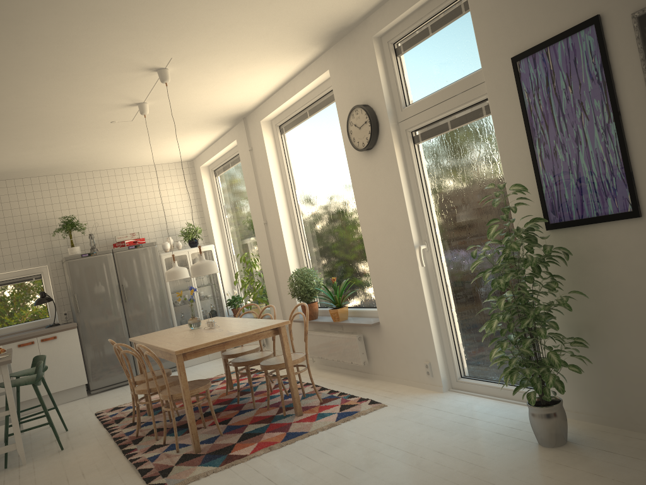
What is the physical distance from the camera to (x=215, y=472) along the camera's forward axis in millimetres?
3525

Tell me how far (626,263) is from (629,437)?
2.93ft

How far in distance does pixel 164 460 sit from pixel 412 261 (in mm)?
2282

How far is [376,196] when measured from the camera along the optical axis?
455cm

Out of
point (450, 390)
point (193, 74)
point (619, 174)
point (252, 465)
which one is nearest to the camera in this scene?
point (619, 174)

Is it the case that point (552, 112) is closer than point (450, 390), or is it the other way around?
point (552, 112)

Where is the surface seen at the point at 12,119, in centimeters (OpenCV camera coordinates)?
(-273, -105, 492)

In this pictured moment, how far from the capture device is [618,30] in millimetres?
2646

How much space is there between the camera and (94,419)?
5656 mm

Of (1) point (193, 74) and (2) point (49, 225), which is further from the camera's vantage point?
(2) point (49, 225)

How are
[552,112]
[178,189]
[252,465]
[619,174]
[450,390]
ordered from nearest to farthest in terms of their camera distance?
[619,174], [552,112], [252,465], [450,390], [178,189]

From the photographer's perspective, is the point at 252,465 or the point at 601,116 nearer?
the point at 601,116

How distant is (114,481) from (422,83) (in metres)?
3.47

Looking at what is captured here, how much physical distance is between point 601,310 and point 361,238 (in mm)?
2495

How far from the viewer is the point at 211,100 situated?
18.3 ft

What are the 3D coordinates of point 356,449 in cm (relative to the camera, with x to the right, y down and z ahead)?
(20, 130, 345)

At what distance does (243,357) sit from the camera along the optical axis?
5083 millimetres

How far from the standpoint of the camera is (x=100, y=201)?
7732mm

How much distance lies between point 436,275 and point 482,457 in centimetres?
152

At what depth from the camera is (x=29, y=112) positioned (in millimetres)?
4836

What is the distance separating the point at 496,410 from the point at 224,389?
10.2 ft

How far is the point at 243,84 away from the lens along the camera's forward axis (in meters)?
5.27

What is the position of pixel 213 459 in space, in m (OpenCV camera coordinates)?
(-0.74, 1.48, 3.76)
